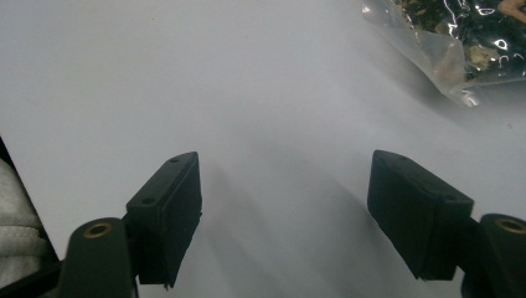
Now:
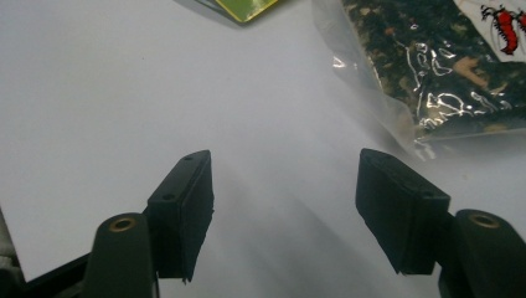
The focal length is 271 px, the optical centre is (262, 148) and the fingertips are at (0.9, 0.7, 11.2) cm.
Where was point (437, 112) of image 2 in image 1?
[481, 55]
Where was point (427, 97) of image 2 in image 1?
[469, 40]
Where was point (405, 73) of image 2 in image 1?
[442, 17]
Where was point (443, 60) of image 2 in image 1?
[486, 0]
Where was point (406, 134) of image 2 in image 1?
[446, 80]
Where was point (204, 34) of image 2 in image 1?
out of view
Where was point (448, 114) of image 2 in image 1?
[494, 58]
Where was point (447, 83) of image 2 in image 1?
[491, 25]
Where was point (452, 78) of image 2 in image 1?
[496, 19]
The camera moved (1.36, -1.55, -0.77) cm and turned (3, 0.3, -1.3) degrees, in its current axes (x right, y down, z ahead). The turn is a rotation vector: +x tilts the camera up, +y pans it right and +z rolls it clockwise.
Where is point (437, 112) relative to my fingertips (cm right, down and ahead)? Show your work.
Match in image 1: (481, 55)
Lens distortion: small
With the camera's turn undone = (481, 55) rotated by (-3, -0.3, 1.3) degrees = (477, 76)
Disparity in x = 477 - 437 = 40 px
Pixels from centre = 477 - 262 = 215 px
Depth = (focal length × move right - pixels from centre × move ahead) / disparity = (271 × 1.36 - 215 × (-0.77)) / 40 = (368.56 - (-165.55)) / 40 = 534.11 / 40 = 13.4 cm
Right of the camera = (x - centre x) × depth / focal length = (437 - 262) × 13.4 / 271 = 8.7 cm
Down from the camera = (y - centre y) × depth / focal length = (112 - 148) × 13.4 / 271 = -1.8 cm
From the fingertips = (right, down, depth) - fingertips = (8.7, -1.8, 13.4) - (0.9, 0.7, 11.2) = (7.8, -2.5, 2.2) cm
Between the fingers? no
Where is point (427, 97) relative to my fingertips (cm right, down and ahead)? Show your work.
Match in image 1: (469, 40)
Lens distortion: small
With the camera's turn undone = (469, 40) rotated by (-3, -0.3, 1.3) degrees = (465, 61)
Disparity in x = 465 - 427 = 38 px
Pixels from centre = 465 - 262 = 203 px
Depth = (focal length × move right - pixels from centre × move ahead) / disparity = (271 × 1.36 - 203 × (-0.77)) / 38 = (368.56 - (-156.31)) / 38 = 524.87 / 38 = 13.8 cm
Right of the camera = (x - centre x) × depth / focal length = (427 - 262) × 13.8 / 271 = 8.4 cm
Down from the camera = (y - centre y) × depth / focal length = (97 - 148) × 13.8 / 271 = -2.6 cm
From the fingertips = (right, down, depth) - fingertips = (8.4, -2.6, 13.8) - (0.9, 0.7, 11.2) = (7.5, -3.3, 2.6) cm
Between the fingers? no
